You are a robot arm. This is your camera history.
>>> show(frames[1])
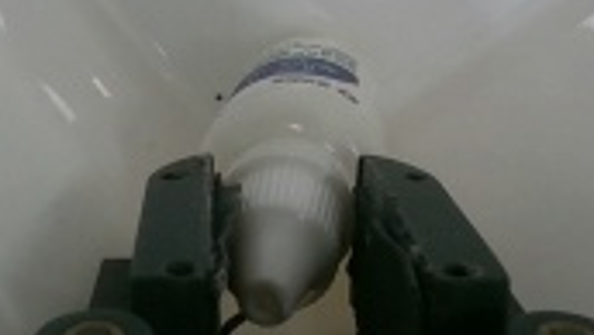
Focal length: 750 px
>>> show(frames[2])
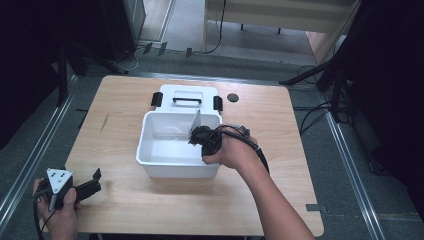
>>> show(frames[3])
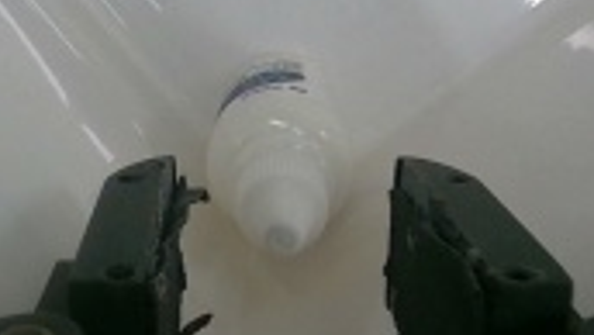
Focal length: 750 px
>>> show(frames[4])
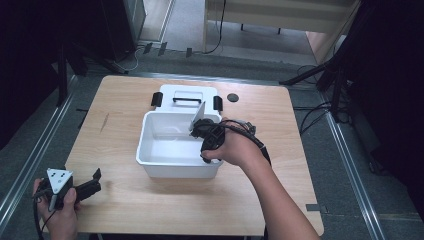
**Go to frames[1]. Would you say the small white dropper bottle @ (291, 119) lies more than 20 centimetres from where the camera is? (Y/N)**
N.

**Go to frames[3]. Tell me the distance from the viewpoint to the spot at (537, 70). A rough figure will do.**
Roughly 19 centimetres.

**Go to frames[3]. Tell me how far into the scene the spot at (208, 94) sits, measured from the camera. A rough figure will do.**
Roughly 20 centimetres.

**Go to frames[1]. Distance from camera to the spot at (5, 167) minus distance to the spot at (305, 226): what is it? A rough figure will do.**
Roughly 8 centimetres.

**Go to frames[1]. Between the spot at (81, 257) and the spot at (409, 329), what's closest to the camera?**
The spot at (409, 329).

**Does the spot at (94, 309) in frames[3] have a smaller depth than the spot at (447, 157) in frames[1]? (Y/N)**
Y.

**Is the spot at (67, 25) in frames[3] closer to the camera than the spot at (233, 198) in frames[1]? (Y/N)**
N.

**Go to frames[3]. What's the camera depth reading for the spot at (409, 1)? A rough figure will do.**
Roughly 20 centimetres.

